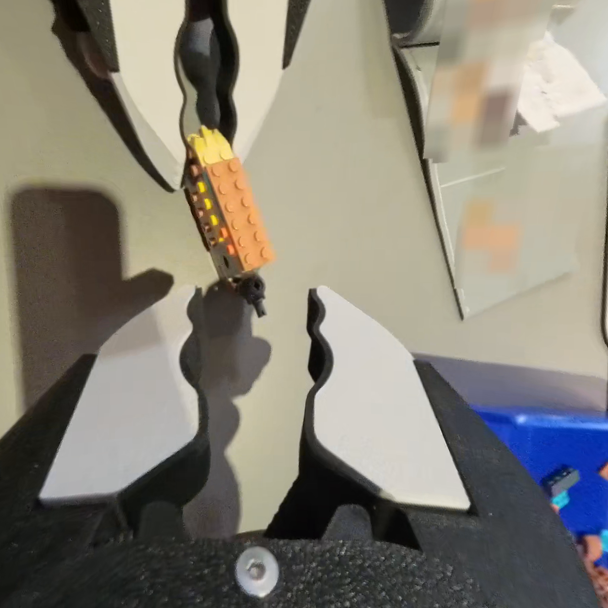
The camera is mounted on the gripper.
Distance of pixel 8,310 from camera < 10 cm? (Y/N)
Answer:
N
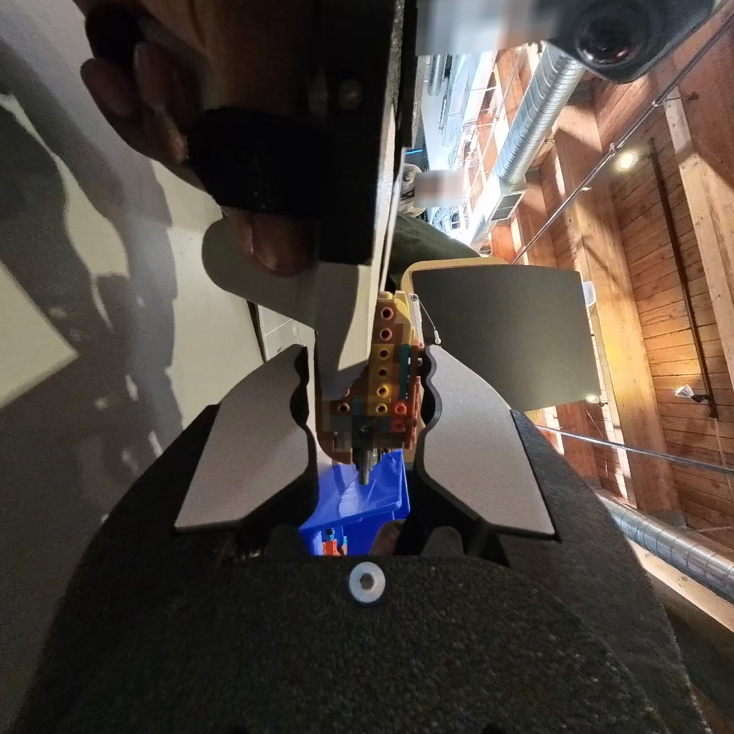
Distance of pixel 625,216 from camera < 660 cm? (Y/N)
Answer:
Y
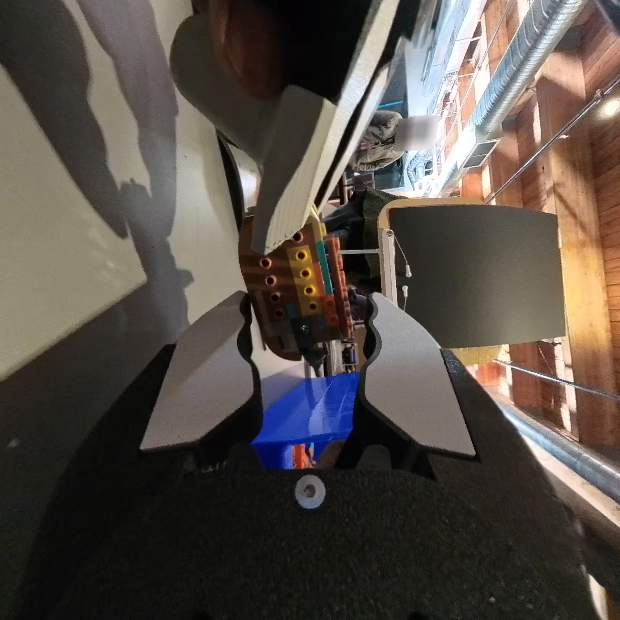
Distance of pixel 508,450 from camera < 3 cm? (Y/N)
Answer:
N
